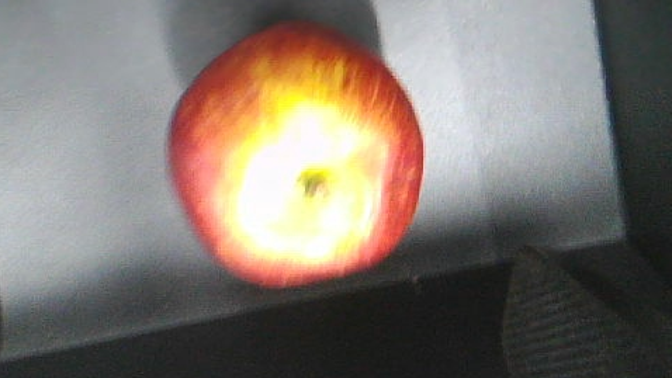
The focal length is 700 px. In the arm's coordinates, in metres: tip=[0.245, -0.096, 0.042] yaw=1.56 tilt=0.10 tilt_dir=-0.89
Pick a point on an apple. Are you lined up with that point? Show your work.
Apple: pixel (298, 152)
Spot straight below the gripper: (271, 151)
Error right in the image ≈ 0.007 m
Error up in the image ≈ 0.000 m
Image right, in the arm's axes = (cos(yaw), sin(yaw)) = (cos(1.56), sin(1.56)) = (0.011, 1.000)
Image up, in the arm's axes = (-sin(yaw), cos(yaw)) = (-1.000, 0.011)
Move = error right × image right + error up × image up = 0.007 × (0.011, 1.000) + 0.000 × (-1.000, 0.011) = (0.000, 0.007) m
Target = tip + move = (0.245, -0.096) + (0.000, 0.007) = (0.245, -0.089) m
Length of the move = √(0.000² + 0.007²) = 0.007 m
Lined up (within 0.02 m)? 0.007 < 0.02, so yes
